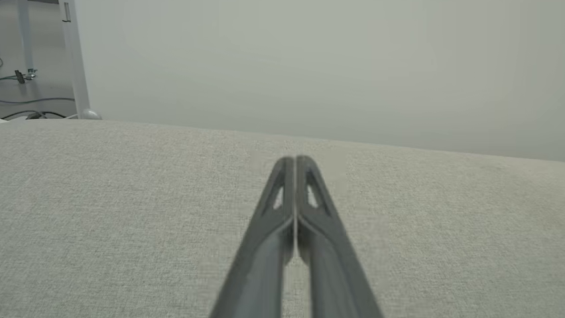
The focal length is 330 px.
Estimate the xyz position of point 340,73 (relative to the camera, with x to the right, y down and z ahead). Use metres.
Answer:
(0.115, -0.170, 0.633)

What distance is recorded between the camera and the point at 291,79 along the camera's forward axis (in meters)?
0.64

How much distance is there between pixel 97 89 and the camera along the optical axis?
0.65m

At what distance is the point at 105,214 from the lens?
0.903ft

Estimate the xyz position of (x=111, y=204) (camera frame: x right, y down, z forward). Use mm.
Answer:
(-151, 40, 285)

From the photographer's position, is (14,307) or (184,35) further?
(184,35)

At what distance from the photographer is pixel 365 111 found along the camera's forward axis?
679mm

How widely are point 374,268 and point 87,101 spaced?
2.176ft

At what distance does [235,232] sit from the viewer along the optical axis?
10.86 inches

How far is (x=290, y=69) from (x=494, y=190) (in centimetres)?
40.0

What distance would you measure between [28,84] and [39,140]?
1265 millimetres

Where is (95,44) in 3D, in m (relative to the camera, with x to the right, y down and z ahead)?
(-0.356, -0.219, 0.598)

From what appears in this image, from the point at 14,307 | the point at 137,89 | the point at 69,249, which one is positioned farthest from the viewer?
the point at 137,89

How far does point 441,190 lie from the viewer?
376 mm

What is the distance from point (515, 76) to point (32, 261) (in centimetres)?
80.9

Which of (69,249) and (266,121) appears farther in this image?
(266,121)

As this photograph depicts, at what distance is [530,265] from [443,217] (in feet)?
0.27

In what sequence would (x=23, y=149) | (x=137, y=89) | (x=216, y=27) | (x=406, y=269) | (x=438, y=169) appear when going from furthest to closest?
(x=137, y=89)
(x=216, y=27)
(x=438, y=169)
(x=23, y=149)
(x=406, y=269)

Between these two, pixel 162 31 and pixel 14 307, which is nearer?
pixel 14 307

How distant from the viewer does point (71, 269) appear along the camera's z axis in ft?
0.75

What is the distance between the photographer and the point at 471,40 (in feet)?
1.96

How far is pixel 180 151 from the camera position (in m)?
0.38

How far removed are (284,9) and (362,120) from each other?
28.0 centimetres
